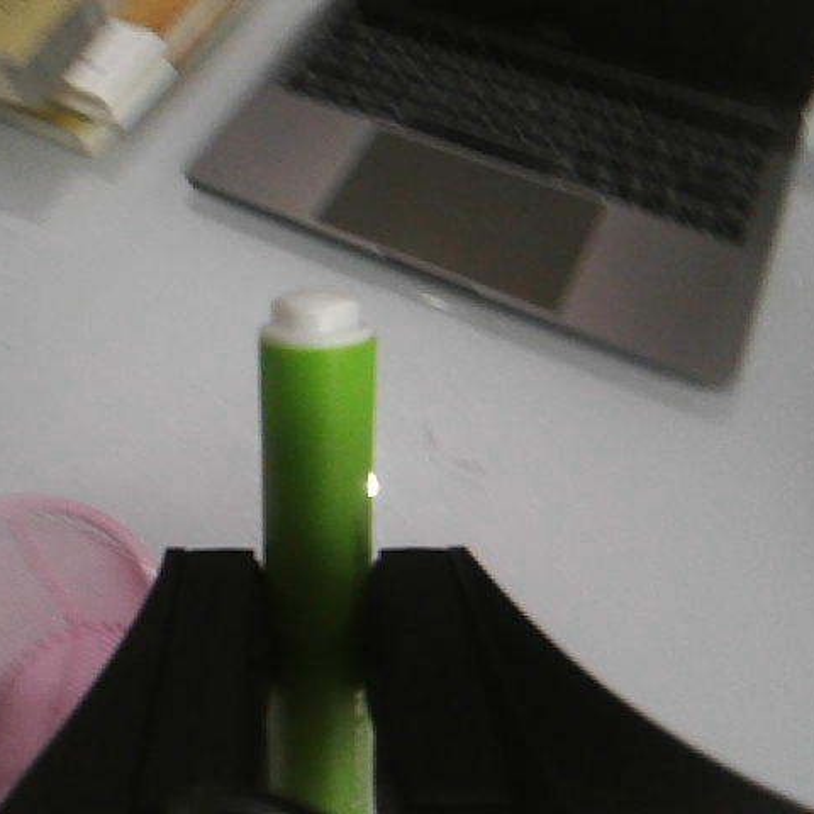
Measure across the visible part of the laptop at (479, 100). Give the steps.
Real span ≈ 29.9 cm
Edges: (295, 44), (783, 194)
Apparent span = √((783 − 295)² + (194 − 44)²) = 511 px
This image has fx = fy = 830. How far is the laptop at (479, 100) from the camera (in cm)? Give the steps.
Depth = focal length × real span / apparent span = 830 × 29.9 / 511 = 48.6 cm
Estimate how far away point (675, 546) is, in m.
0.351
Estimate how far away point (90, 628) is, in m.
0.324
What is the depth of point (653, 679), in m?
0.320
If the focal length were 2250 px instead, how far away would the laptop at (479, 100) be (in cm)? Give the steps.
Depth = focal length × real span / apparent span = 2250 × 29.9 / 511 = 131.7 cm
